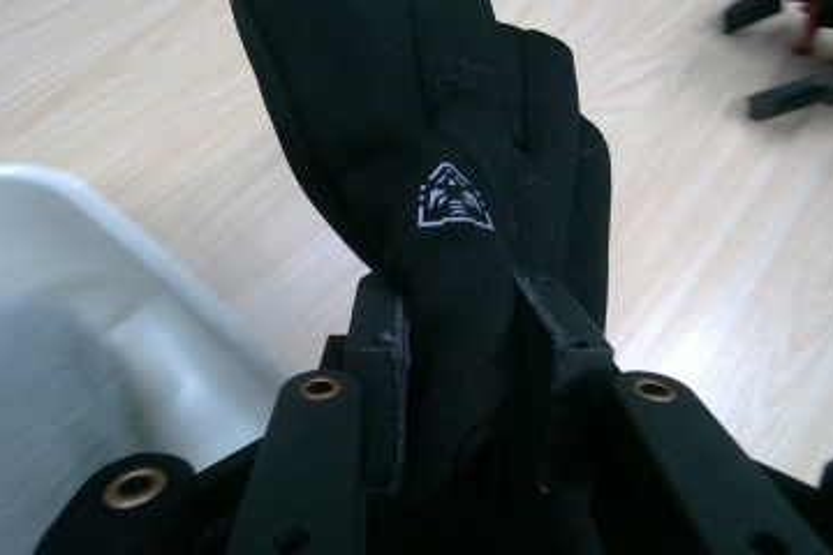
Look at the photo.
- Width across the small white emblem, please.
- 1.2 cm
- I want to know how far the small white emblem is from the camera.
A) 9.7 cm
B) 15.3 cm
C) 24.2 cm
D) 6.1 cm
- A
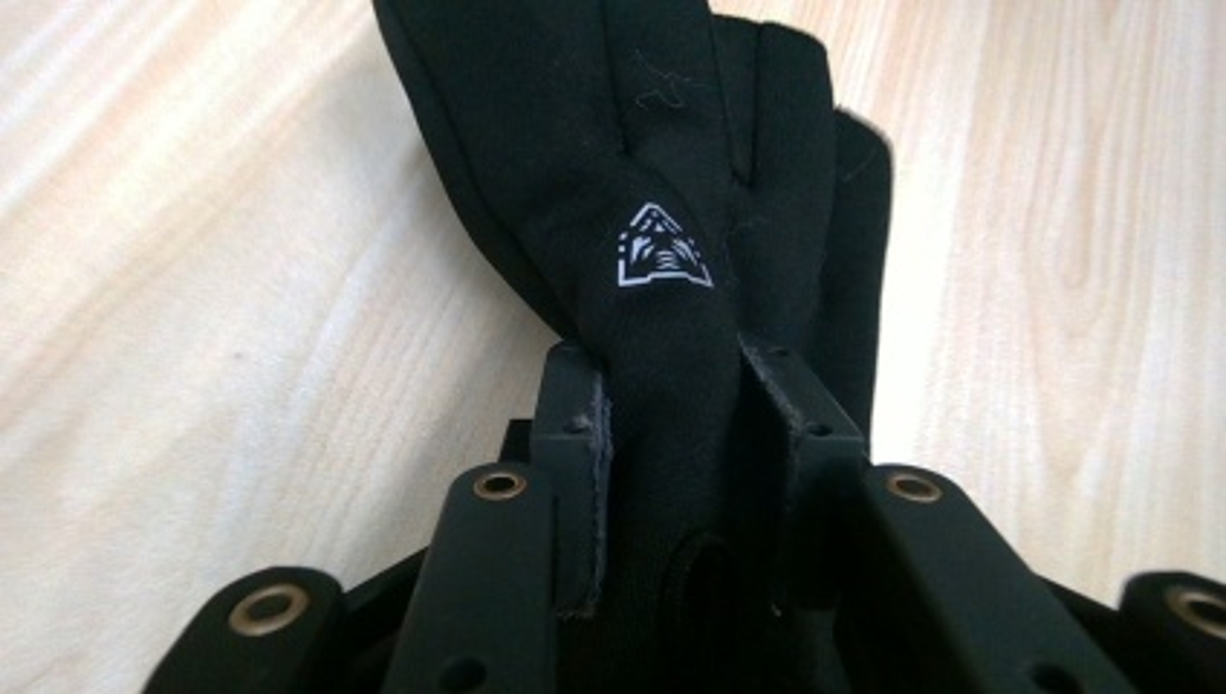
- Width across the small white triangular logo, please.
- 1.2 cm
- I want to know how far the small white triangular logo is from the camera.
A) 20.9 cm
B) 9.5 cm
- B
